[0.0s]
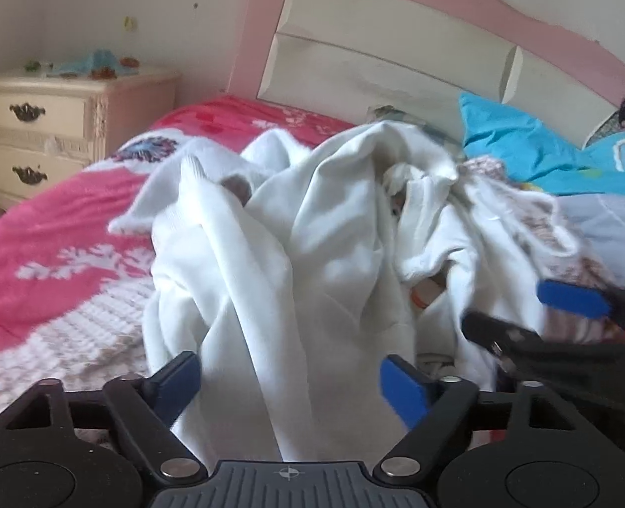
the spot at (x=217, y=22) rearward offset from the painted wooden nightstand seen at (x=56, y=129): 213 millimetres
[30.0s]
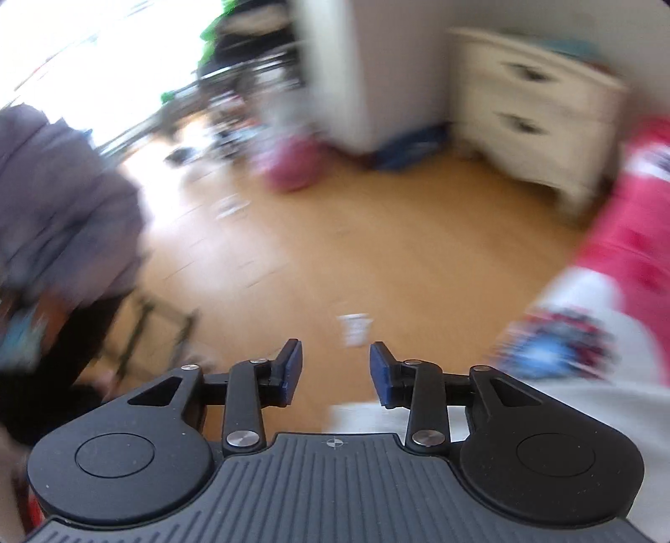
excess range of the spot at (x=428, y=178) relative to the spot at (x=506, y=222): 174 millimetres
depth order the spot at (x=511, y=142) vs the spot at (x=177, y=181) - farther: the spot at (x=177, y=181)
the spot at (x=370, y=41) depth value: 783 millimetres
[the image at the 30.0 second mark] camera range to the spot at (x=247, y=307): 819 millimetres
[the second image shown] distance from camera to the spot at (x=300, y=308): 794 millimetres
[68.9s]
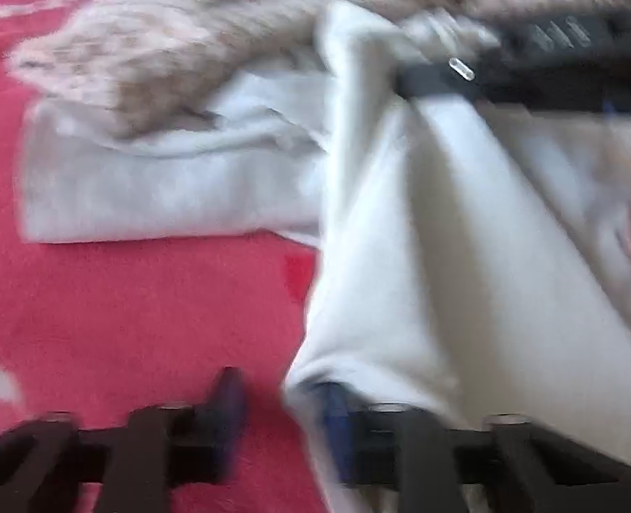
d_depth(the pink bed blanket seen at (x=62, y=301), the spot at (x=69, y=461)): 83 millimetres
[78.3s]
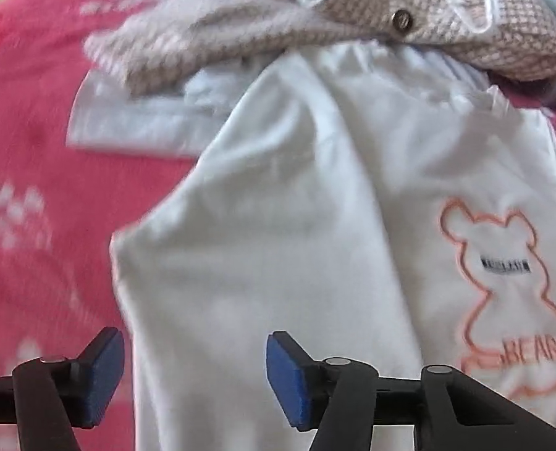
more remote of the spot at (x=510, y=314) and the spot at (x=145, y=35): the spot at (x=145, y=35)
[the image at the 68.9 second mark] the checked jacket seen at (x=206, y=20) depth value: 222 millimetres
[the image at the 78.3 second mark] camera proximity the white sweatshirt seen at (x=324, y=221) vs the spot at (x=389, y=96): the white sweatshirt seen at (x=324, y=221)
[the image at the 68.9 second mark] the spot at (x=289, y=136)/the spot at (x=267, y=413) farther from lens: the spot at (x=289, y=136)
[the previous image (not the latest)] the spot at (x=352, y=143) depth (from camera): 189 millimetres
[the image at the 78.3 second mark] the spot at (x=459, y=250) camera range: 325 millimetres
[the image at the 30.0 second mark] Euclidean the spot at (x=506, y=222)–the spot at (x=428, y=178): 321 millimetres
